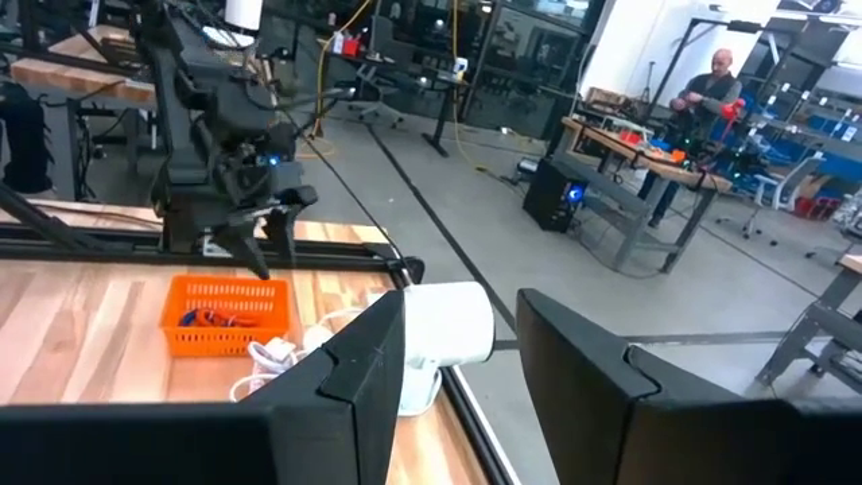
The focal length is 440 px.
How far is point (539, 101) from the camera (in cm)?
490.7
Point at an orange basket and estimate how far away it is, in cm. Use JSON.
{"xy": [249, 298], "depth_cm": 64.4}
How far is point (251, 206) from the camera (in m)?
0.514
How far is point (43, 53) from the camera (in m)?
1.420
